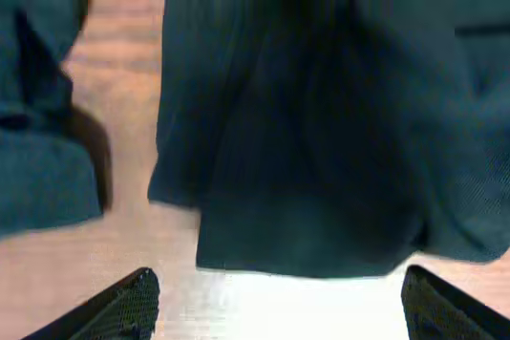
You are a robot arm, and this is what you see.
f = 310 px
[request] 100 millimeters forward along the gripper axis — would that still leave it short of the black cloth @ (30, 177)?
[reply] no
[request] Report the black cloth @ (30, 177)'s offset above or below the gripper's aim line in the gripper's own frame. Answer in millimetres. Leave out the unit. Positive means down.
[reply] -3
